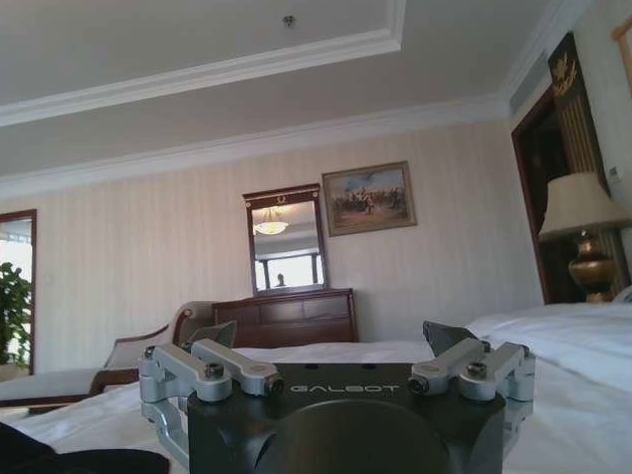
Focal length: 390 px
Prompt: Estimate the distance from the camera to the spot at [300, 326]. (Unit: metres)
Response: Roughly 3.04 metres

Prompt: Tell me the distance from the viewpoint to the spot at [398, 238]. (Unit: metres)
Response: Roughly 3.50 metres

Prompt: Tell me: the spot at [134, 419] or the spot at [38, 299], which is nearer the camera?
Response: The spot at [134, 419]

Prompt: Estimate the real-world distance between the spot at [38, 299] and the spot at [398, 238]. (Unit: metres)
Response: Roughly 3.62 metres

Prompt: how far away is the spot at [73, 356] from the camera in this shot
(Unit: metres)
Response: Roughly 3.77 metres

Prompt: ok so the spot at [603, 447] and the spot at [138, 220], which one is further away from the camera in this shot
Response: The spot at [138, 220]

